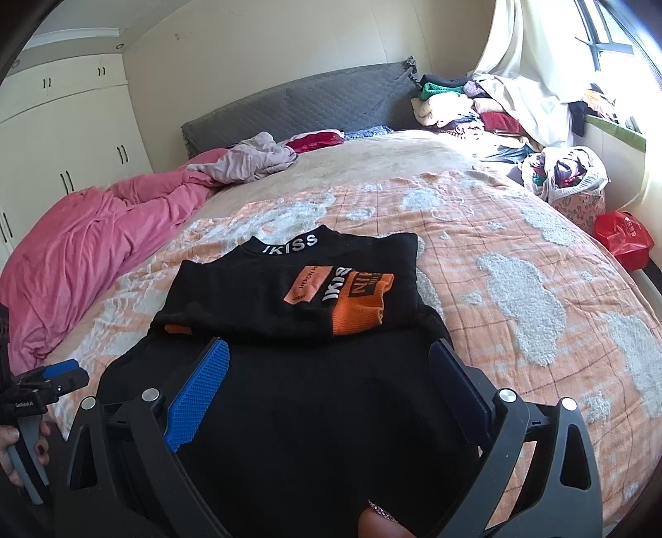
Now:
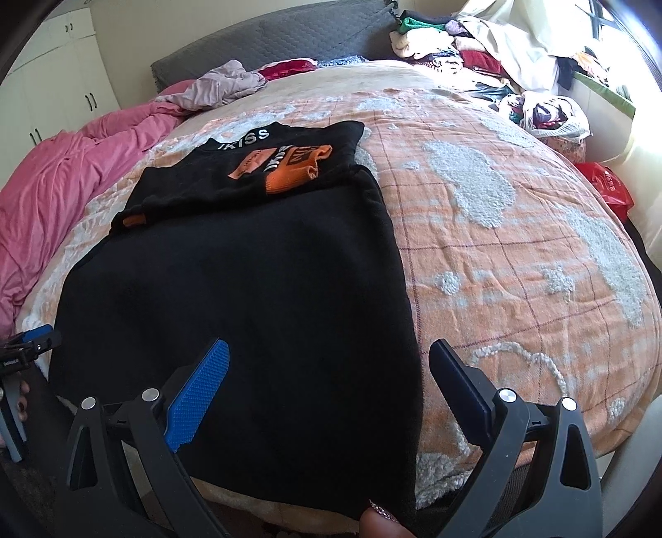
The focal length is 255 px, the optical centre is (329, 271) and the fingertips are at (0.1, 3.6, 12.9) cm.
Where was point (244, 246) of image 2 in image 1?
[318, 402]
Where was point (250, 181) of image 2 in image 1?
[313, 317]
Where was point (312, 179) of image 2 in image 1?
[381, 323]
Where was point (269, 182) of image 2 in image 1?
[335, 323]
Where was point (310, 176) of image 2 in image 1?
[380, 319]
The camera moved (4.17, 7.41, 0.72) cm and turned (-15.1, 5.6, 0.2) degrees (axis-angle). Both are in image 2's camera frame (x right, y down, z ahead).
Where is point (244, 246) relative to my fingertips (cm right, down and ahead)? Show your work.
In image 1: (318, 402)
Lens distortion: too large to triangulate
Depth ≈ 19.7 cm
Right of the camera ≈ -6.8 cm
Down from the camera ≈ -2.0 cm
From the fingertips = (right, down, depth) - fingertips = (-6.8, -2.0, 19.7) - (0.1, 3.6, 12.9) = (-6.9, -5.6, 6.8) cm
Would closing now pinch that exact spot? no
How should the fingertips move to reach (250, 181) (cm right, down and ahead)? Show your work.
In image 1: (313, 317)
Lens distortion: too large to triangulate
Depth ≈ 24.5 cm
Right of the camera ≈ -8.1 cm
Down from the camera ≈ -9.4 cm
From the fingertips = (right, down, depth) - fingertips = (-8.1, -9.4, 24.5) - (0.1, 3.6, 12.9) = (-8.2, -13.0, 11.6) cm
Would closing now pinch that exact spot? no
